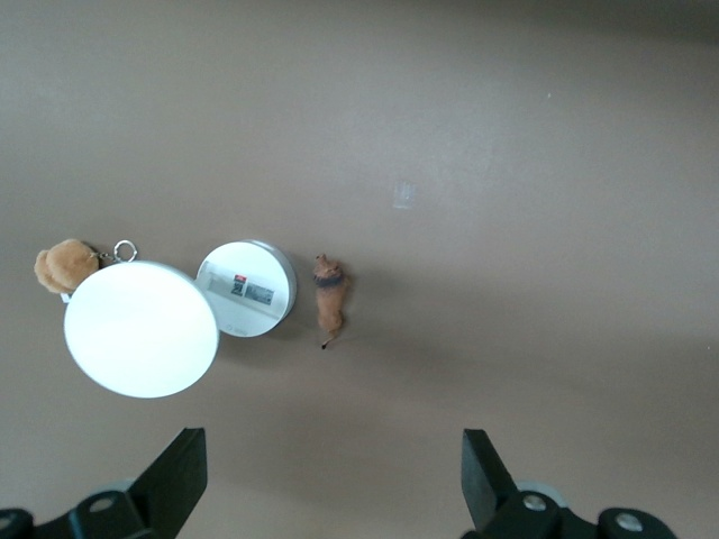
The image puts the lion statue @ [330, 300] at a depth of forty-nine centimetres.
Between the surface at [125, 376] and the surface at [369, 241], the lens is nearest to the surface at [125, 376].
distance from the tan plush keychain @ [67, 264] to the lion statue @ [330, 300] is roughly thirty-four centimetres
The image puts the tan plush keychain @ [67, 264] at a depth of fifty-three centimetres.
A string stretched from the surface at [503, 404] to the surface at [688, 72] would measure forty-two centimetres.
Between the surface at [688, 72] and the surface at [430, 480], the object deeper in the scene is the surface at [430, 480].
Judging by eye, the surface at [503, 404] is fifty-four centimetres from the camera.
